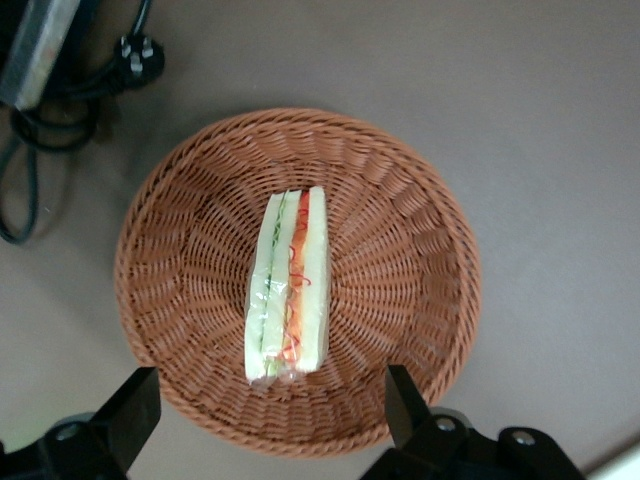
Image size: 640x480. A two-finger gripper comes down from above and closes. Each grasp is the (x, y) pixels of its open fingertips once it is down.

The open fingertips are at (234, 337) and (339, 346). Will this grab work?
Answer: Yes

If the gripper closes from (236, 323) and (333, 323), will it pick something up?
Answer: Yes

